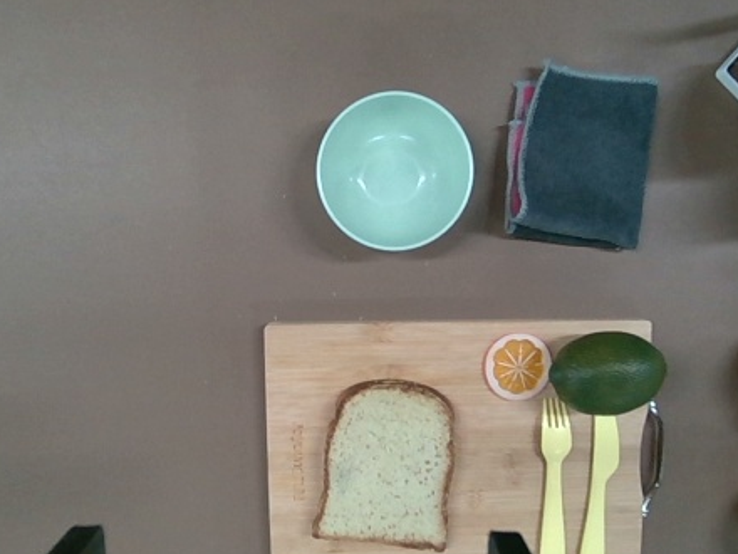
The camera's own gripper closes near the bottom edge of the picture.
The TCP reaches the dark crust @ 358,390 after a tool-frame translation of 0.026 m to the right, 0.051 m down and 0.378 m forward.
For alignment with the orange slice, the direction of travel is right.
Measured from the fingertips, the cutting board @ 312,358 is 0.390 m away.
